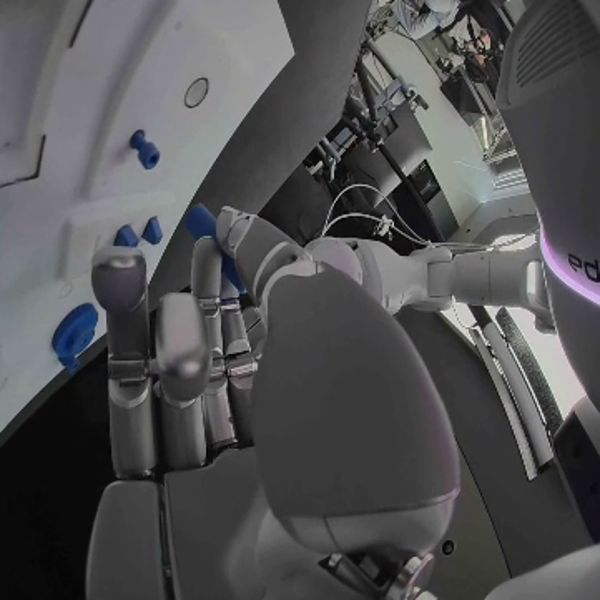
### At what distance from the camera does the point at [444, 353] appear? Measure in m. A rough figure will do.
1.96 meters, roughly.

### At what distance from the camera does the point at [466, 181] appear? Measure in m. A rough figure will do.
2.52 meters, roughly.

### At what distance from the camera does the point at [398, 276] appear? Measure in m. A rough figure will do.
0.37 meters, roughly.

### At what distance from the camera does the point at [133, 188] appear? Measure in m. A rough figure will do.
0.14 meters, roughly.

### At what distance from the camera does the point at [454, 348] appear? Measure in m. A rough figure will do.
1.91 meters, roughly.

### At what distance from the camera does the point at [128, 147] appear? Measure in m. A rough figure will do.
0.11 meters, roughly.

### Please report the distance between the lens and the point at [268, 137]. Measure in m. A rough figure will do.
Estimated at 0.32 meters.

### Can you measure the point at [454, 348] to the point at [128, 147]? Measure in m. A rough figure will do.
Around 2.48 meters.

